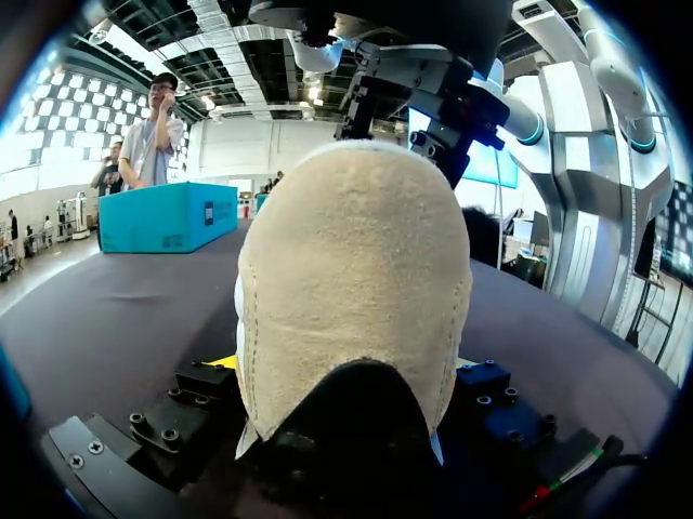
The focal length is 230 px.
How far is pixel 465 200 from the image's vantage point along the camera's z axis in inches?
120.14

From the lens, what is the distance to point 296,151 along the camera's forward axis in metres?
6.162

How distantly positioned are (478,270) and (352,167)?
0.448m

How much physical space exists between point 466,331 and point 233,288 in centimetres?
26.1

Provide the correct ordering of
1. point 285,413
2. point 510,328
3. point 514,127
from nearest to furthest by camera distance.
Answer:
1. point 285,413
2. point 510,328
3. point 514,127

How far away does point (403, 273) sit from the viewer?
0.178 feet

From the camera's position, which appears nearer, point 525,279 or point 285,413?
point 285,413

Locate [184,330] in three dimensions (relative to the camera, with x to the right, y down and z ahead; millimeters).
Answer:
(-137, 56, 156)

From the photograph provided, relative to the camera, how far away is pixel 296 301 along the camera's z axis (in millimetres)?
54

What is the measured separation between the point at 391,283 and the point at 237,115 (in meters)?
7.756

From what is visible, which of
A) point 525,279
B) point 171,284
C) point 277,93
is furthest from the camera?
point 277,93

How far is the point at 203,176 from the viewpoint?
220.95 inches

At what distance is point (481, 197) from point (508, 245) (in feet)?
2.868

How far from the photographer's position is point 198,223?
40.5 centimetres

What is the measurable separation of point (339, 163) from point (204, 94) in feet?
23.695

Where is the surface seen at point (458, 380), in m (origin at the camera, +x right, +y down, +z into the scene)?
(0.043, 0.043, 0.070)

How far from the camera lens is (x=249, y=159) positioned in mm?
5872

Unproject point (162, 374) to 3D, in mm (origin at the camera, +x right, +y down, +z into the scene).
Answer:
(-120, 73, 102)

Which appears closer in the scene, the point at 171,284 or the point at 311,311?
the point at 311,311

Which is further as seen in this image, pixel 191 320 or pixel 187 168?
pixel 187 168

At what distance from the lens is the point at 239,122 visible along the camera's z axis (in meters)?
5.458

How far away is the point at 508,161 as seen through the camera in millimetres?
1389

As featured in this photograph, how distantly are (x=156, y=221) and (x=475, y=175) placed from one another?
203.8cm
